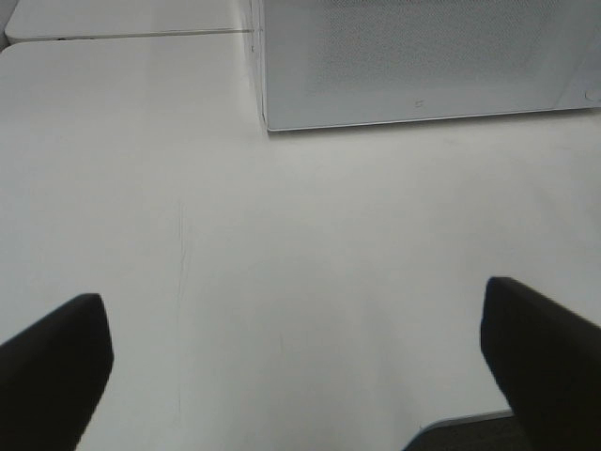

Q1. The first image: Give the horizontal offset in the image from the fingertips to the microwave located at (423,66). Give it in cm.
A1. 13.8 centimetres to the right.

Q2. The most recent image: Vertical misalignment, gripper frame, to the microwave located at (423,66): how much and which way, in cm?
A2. 3.5 centimetres up.

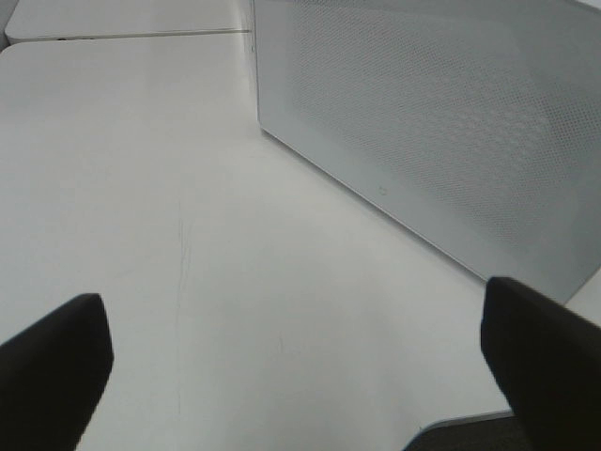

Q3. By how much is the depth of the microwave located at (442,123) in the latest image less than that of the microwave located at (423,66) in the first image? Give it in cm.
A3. 14.0 centimetres.

